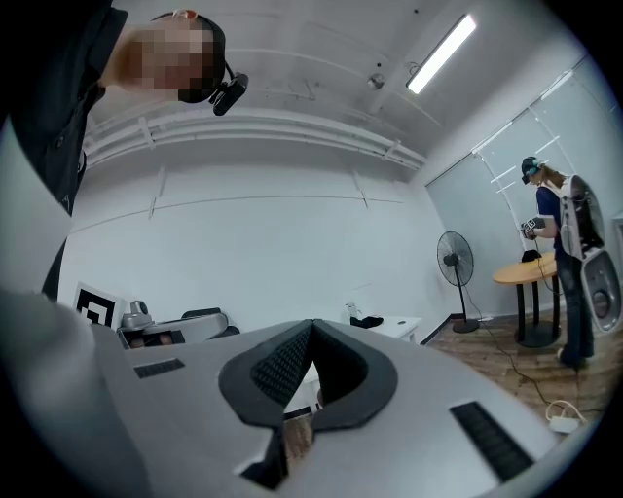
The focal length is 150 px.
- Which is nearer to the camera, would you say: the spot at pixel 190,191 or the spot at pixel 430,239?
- The spot at pixel 190,191.
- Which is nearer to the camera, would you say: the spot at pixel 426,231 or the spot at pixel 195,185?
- The spot at pixel 195,185.
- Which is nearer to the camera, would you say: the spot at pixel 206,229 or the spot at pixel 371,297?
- The spot at pixel 206,229.
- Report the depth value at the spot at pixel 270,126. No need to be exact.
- 1.2 m.
